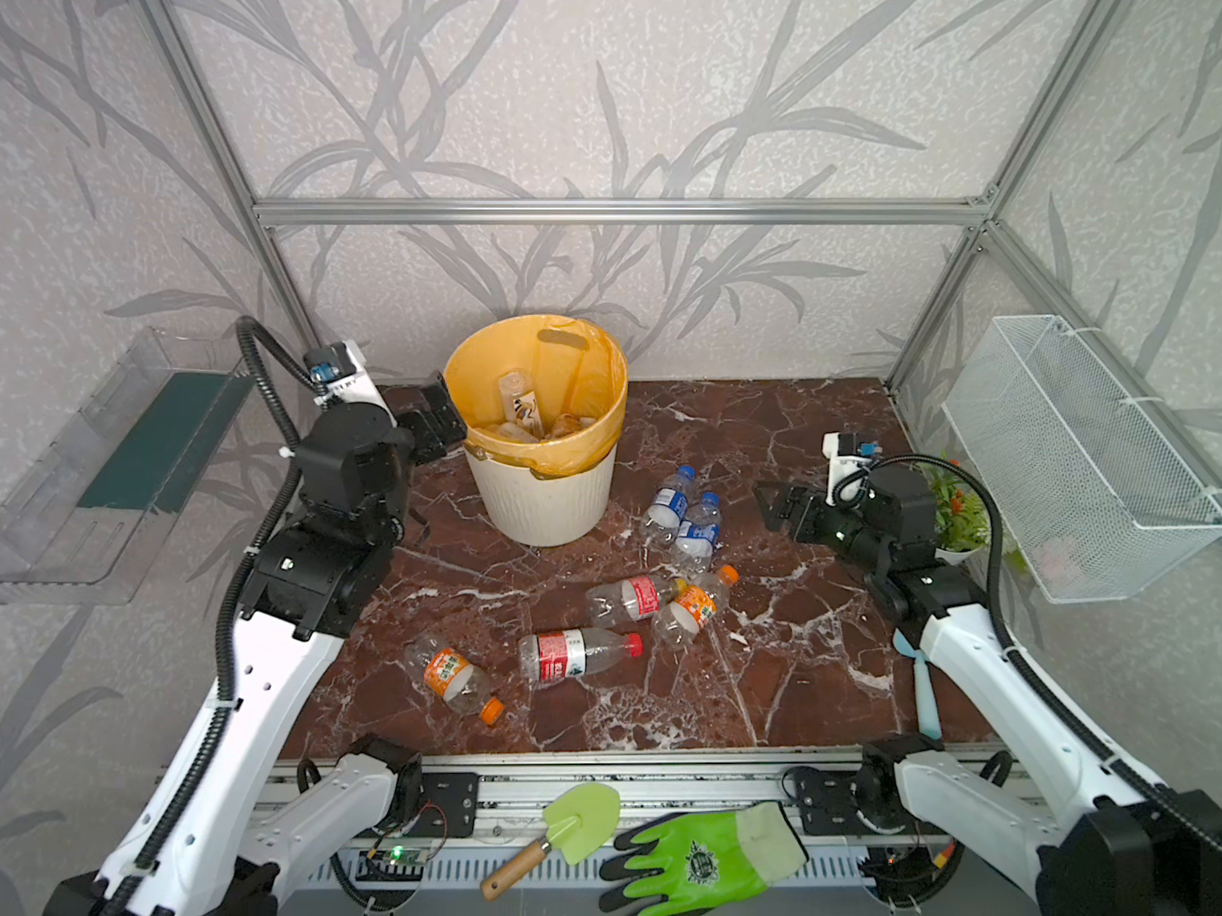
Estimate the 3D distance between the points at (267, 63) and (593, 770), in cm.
105.5
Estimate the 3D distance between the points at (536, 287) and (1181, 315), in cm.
89.8
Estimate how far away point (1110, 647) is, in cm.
77.0
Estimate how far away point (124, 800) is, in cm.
72.4
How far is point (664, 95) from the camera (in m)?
0.849
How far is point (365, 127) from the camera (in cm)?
87.6
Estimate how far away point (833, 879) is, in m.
0.706
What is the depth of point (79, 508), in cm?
65.3
